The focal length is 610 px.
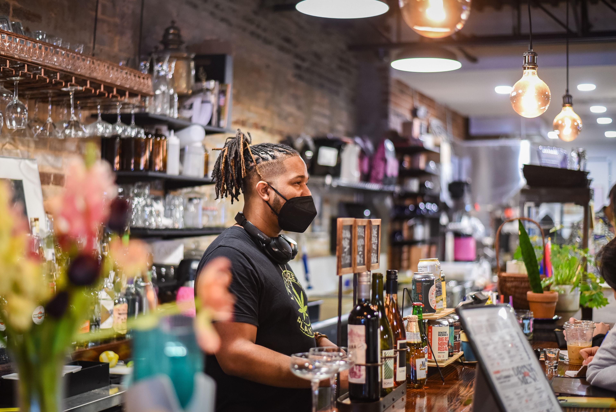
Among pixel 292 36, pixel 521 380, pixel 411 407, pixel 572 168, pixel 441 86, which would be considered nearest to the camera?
pixel 521 380

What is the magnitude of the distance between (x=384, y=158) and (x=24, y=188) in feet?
14.1

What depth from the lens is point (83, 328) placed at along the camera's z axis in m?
2.74

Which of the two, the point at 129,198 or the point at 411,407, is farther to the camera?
the point at 129,198

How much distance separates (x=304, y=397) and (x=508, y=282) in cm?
177

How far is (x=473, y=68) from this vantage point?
7051 millimetres

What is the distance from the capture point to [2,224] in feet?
2.48

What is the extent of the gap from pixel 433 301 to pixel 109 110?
90.0 inches

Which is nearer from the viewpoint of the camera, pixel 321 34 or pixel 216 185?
pixel 216 185

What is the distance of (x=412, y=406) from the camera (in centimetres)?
161

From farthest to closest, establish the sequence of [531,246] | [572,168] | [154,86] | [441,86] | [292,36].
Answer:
[441,86] → [292,36] → [572,168] → [154,86] → [531,246]

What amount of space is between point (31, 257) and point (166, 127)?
10.1 feet

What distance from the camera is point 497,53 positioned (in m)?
6.77

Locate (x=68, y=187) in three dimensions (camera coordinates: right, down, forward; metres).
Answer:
(-0.31, -0.02, 0.78)

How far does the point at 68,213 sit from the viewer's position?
2.53 ft

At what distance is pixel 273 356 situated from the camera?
65.2 inches

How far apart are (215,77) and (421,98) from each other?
482 centimetres

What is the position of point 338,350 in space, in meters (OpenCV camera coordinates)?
(0.07, 0.31, 1.32)

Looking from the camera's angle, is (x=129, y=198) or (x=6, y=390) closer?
(x=6, y=390)

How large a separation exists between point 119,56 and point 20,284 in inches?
125

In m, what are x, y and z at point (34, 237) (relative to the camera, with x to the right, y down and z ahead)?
(-1.23, 0.14, 2.73)

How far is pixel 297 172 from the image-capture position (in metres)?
2.10

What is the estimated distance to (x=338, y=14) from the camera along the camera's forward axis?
3.17 m
